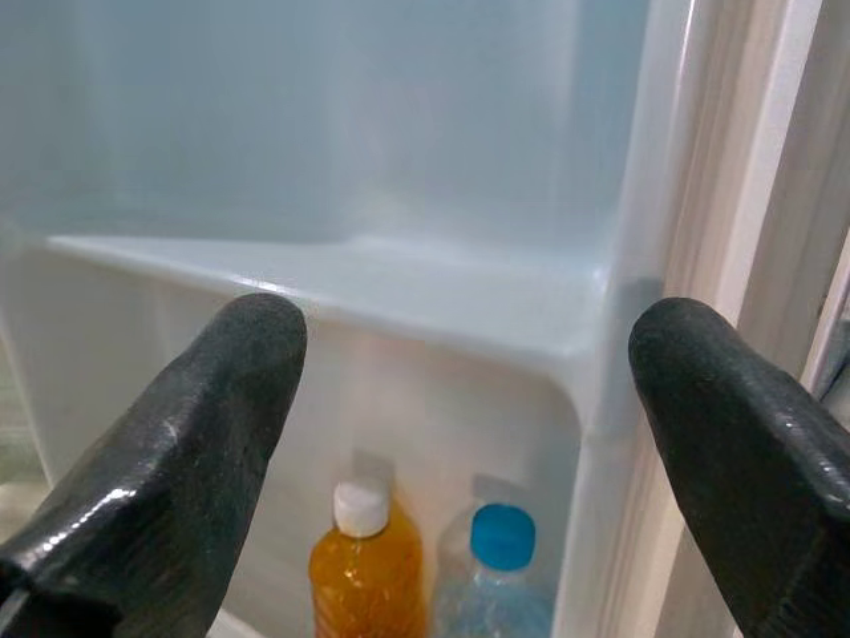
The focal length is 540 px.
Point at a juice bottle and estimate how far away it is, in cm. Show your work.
Pixel: (364, 566)
Edge pixels: (312, 549), (421, 549)
Apparent span = 421 - 312 = 109 px
True span ≈ 5.6 cm
Depth = focal length · true span / apparent span = 540 · 5.6 / 109 = 27.7 cm
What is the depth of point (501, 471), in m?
0.24
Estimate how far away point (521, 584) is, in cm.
24.2
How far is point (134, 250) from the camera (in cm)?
25.1
